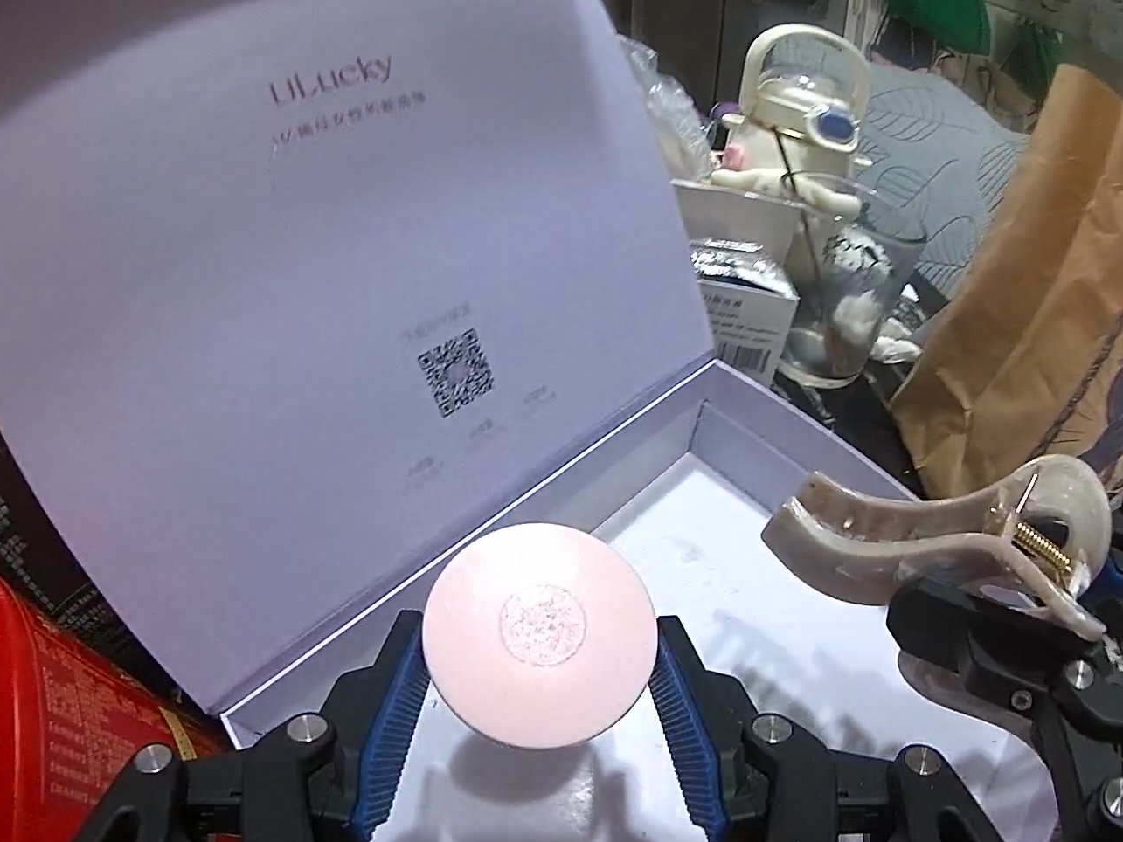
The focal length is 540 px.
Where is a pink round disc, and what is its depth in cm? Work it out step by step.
Location: (537, 622)
Endpoints: (428, 666), (651, 605)
Size in the image = √((651 − 428)² + (666 − 605)²) = 231 px
Physical size ≈ 4.8 cm
Distance from the camera = focal length × physical size / size in the image = 540 × 4.8 / 231 = 11.2 cm
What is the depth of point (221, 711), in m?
0.122
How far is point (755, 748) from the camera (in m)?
0.072
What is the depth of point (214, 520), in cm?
11.3
